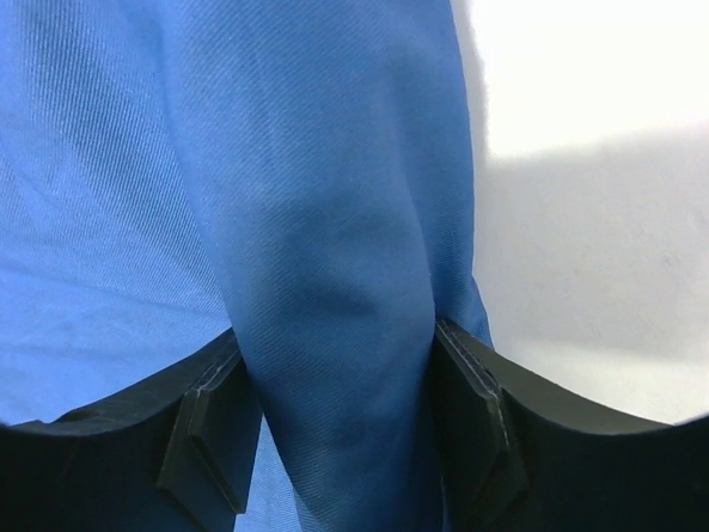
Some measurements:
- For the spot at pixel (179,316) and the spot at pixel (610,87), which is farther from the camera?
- the spot at pixel (179,316)
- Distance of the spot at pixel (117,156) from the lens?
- 14.8 cm
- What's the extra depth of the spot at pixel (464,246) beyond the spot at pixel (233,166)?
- 4.4 cm
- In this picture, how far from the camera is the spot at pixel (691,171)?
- 11.8 cm
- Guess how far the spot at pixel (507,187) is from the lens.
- 13.6 cm
